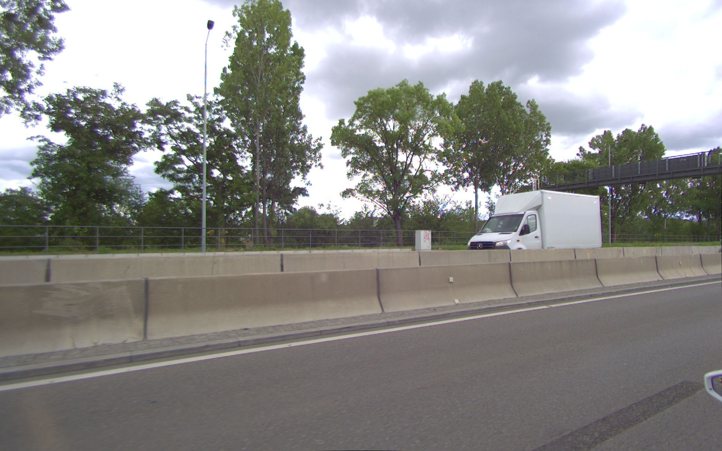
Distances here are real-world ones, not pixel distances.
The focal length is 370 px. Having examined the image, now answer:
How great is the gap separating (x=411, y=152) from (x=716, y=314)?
28.3 meters

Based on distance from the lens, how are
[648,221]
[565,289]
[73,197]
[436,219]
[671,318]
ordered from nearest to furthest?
[671,318], [565,289], [73,197], [436,219], [648,221]

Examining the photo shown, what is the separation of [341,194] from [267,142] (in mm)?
15620

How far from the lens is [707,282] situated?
1093 centimetres

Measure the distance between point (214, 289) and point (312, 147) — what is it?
24852 mm

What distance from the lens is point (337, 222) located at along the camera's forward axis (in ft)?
119

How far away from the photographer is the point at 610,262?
10.6m

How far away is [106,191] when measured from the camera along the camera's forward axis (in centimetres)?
2196

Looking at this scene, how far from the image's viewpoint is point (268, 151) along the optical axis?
25.4m

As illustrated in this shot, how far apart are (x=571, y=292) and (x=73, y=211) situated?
24250 mm

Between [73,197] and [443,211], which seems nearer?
[73,197]

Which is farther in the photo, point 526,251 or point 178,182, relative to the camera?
point 178,182

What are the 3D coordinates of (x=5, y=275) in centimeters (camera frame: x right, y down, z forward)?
(-490, 62, 506)

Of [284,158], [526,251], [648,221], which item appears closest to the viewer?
[526,251]

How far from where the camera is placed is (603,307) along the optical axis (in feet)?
23.2

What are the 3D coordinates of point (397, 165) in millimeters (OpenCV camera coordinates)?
(3066, -5502, 33976)

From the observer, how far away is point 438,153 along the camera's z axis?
3558 centimetres

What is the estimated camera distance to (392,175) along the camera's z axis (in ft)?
111

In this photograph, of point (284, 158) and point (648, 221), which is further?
point (648, 221)

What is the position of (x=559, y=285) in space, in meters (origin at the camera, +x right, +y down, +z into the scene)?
(4.77, 1.35, 9.01)

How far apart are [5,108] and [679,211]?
101m

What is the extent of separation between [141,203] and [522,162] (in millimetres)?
36583

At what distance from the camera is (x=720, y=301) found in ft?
26.3
